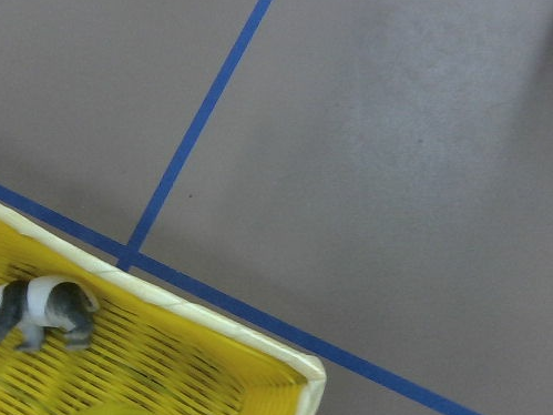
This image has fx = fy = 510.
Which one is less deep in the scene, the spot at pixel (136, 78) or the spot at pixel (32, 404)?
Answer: The spot at pixel (32, 404)
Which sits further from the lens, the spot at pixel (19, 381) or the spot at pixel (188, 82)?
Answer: The spot at pixel (188, 82)
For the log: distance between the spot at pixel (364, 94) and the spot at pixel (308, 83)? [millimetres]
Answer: About 43 millimetres
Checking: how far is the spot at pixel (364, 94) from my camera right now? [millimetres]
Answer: About 383 millimetres
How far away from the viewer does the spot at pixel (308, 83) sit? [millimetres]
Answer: About 387 millimetres
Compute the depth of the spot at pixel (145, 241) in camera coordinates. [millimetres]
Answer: About 365 millimetres
